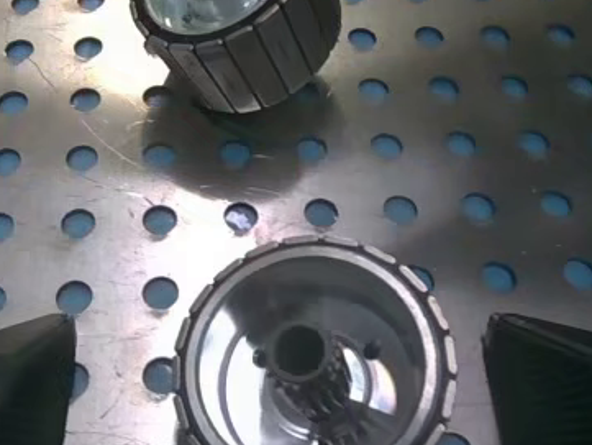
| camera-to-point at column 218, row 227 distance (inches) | 5 |
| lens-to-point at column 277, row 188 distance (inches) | 5 |
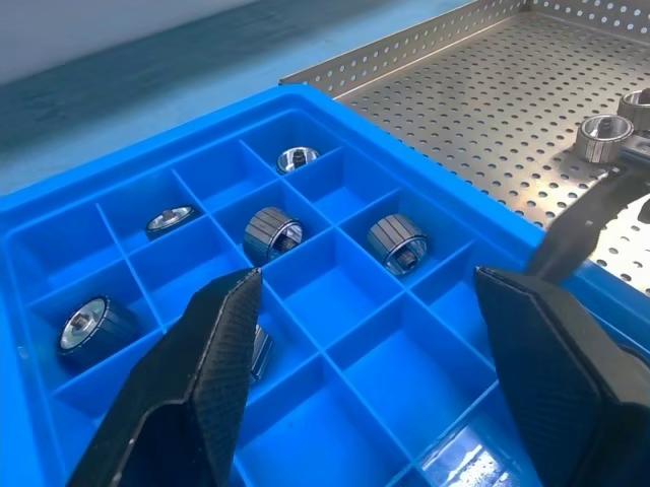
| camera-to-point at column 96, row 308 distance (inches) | 8 |
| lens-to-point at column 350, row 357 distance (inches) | 8 |
